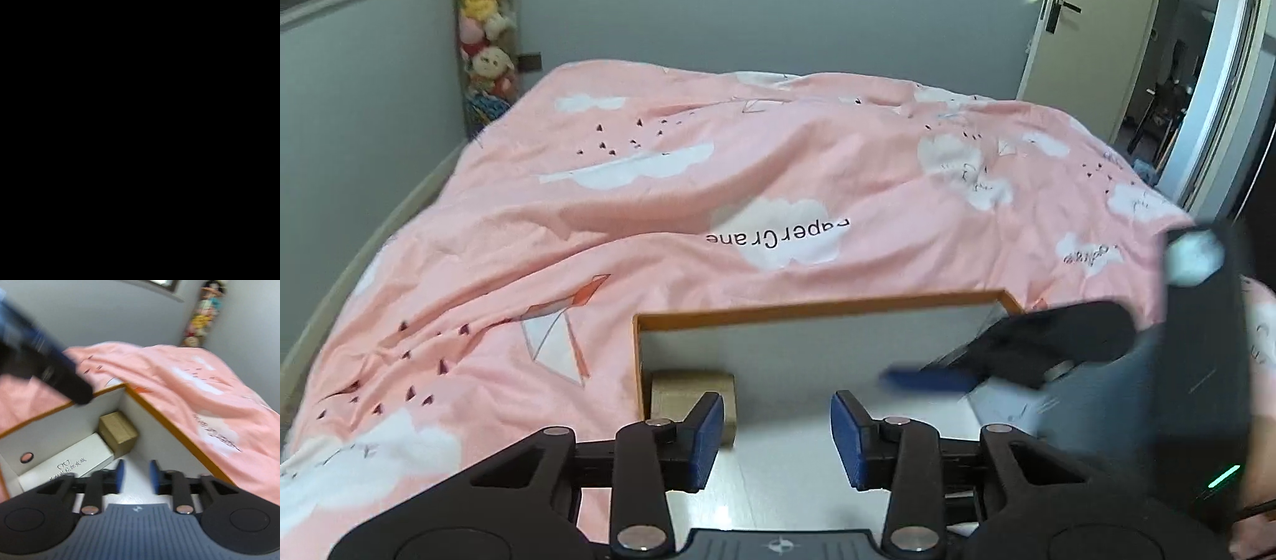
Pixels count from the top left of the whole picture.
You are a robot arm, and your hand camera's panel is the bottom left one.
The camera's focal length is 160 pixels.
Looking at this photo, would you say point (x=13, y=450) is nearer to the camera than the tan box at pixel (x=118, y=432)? Yep.
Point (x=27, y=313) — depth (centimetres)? About 77.0 centimetres from the camera.
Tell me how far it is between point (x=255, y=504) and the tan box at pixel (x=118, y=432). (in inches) I get 9.1 inches.
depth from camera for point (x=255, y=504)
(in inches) It's roughly 1.9 inches from the lens.
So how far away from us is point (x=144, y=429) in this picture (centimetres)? Looks like 26.9 centimetres.
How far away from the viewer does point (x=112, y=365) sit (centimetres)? Roughly 44.4 centimetres from the viewpoint.
